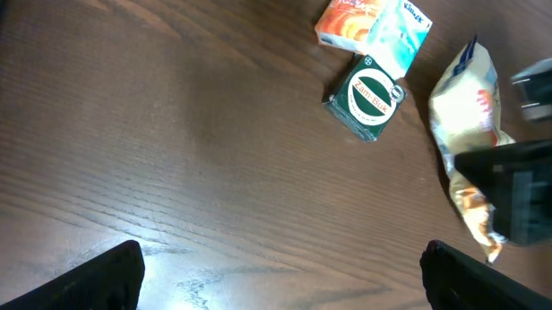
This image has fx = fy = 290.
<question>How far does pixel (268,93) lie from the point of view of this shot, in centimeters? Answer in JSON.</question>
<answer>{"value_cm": 28.3}</answer>
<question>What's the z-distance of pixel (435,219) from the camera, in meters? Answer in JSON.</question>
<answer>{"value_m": 0.336}</answer>
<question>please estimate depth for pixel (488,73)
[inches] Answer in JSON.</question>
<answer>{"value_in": 11.7}</answer>
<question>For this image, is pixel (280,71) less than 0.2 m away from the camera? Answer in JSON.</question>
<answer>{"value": false}</answer>
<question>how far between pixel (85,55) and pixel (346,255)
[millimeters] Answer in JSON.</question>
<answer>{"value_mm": 307}</answer>
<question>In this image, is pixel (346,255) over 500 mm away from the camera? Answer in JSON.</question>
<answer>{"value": false}</answer>
